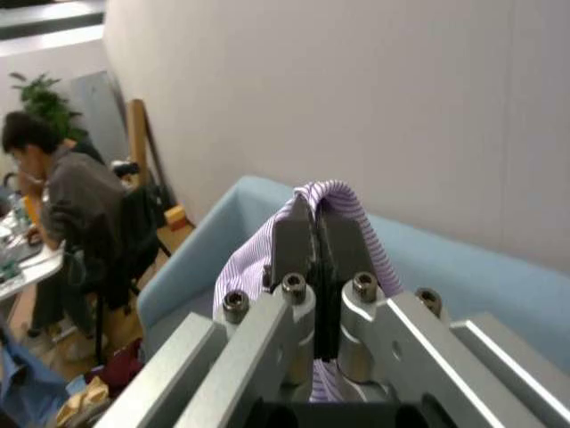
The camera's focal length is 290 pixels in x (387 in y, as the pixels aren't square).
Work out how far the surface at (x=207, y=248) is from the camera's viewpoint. It's 1.371m away.
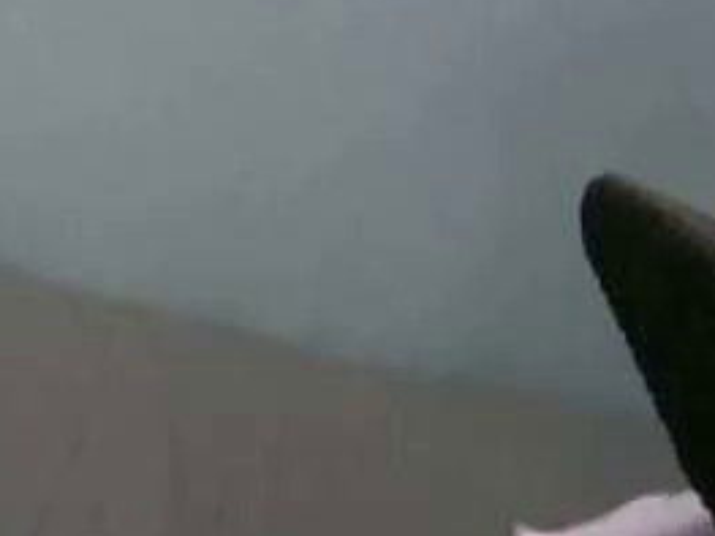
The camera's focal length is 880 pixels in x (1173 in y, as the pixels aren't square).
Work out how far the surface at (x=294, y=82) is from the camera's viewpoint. It's 0.696m away.
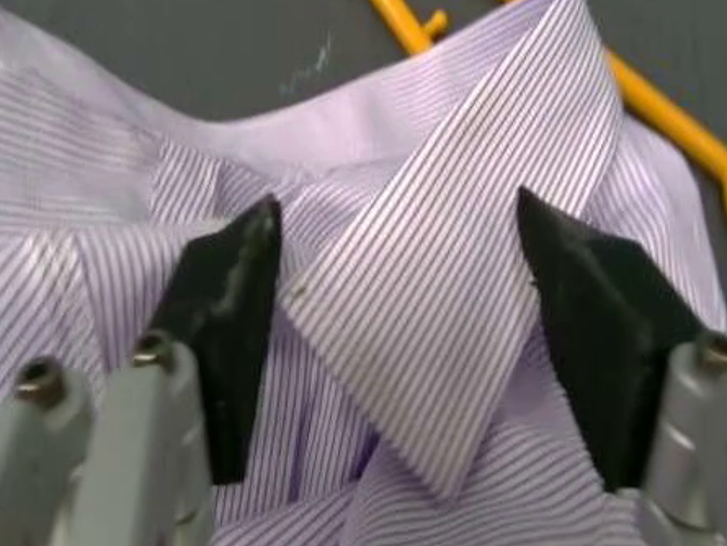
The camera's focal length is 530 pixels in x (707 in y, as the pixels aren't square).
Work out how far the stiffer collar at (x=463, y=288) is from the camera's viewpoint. It's 0.143m away.
